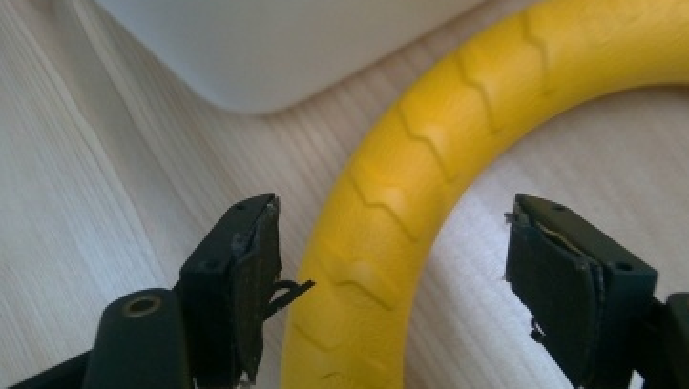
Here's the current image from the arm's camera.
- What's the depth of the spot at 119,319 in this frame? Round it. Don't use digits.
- six centimetres
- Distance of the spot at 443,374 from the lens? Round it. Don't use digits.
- fifteen centimetres
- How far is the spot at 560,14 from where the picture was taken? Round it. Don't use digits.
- thirteen centimetres
